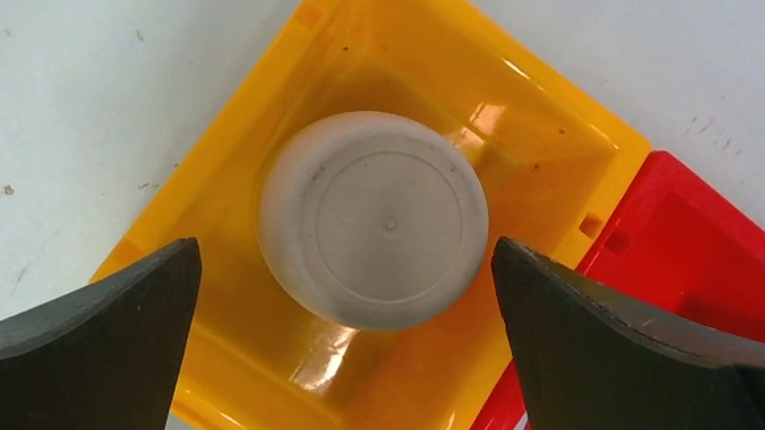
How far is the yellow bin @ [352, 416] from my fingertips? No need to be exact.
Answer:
11 centimetres
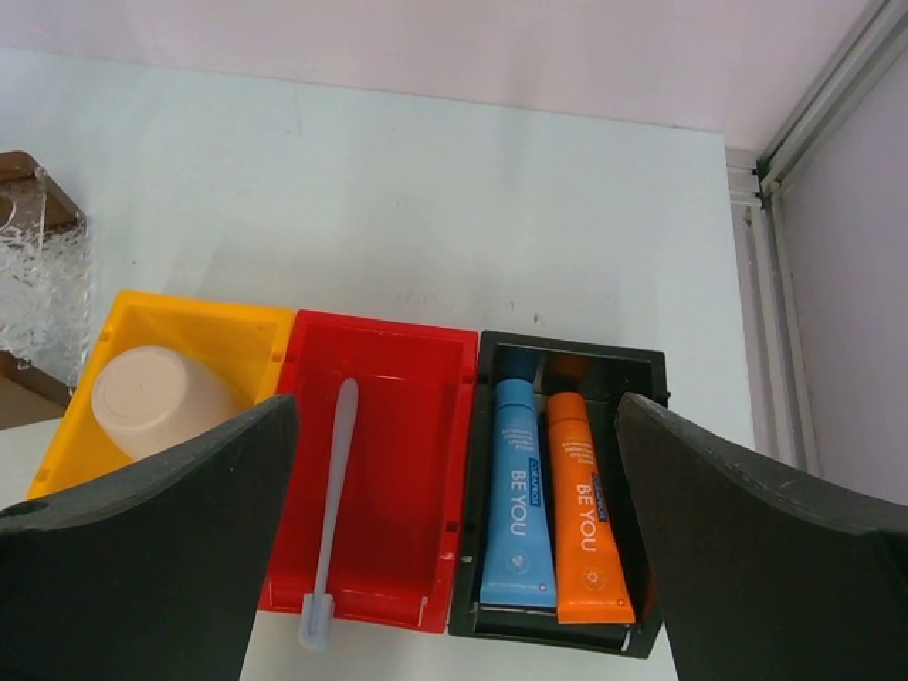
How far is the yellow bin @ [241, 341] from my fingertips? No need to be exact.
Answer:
28 centimetres
